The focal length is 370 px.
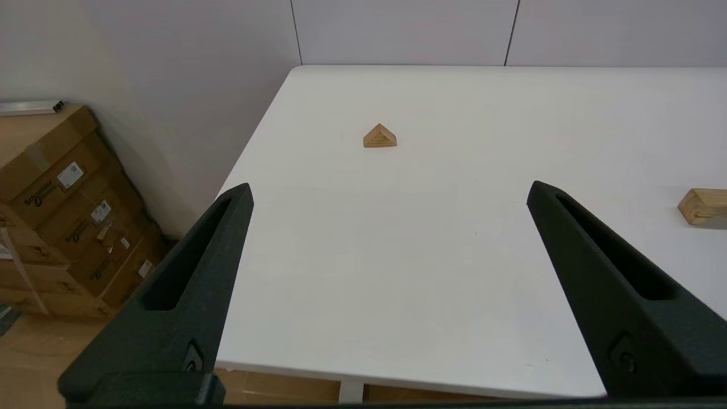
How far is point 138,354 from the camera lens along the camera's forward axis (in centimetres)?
6.4

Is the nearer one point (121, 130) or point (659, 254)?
point (659, 254)

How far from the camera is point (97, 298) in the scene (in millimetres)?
1055

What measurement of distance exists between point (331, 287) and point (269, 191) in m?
0.172

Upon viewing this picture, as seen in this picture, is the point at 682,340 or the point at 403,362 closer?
the point at 682,340

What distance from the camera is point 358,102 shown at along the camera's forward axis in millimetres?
624

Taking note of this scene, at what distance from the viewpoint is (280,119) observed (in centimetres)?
59.5

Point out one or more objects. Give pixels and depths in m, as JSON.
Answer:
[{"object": "arched block", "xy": [703, 206], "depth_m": 0.383}, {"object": "small triangular block", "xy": [379, 137], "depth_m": 0.524}]

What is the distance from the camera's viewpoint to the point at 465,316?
0.338m

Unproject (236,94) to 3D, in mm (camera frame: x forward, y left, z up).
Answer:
(808, 292, 254)

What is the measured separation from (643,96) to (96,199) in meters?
1.282

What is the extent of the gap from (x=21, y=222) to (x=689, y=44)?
4.573ft

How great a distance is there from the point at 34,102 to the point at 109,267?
0.477 metres

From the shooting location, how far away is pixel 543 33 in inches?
25.56

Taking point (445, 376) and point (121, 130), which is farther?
point (121, 130)

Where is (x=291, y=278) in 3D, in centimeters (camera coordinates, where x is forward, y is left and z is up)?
(37.6, 7.9, -7.2)

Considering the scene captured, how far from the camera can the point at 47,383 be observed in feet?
3.370

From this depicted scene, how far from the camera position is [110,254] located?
107.6 cm
